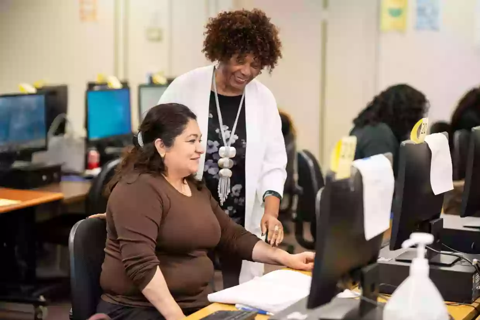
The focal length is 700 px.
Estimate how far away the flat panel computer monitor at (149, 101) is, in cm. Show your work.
Opposite edges: (139, 84), (139, 123)
Actual size ≈ 29.1 cm
Apparent size = 123 - 84 = 39 px
Depth = focal length · actual size / apparent size = 700 · 29.1 / 39 = 522.3 cm
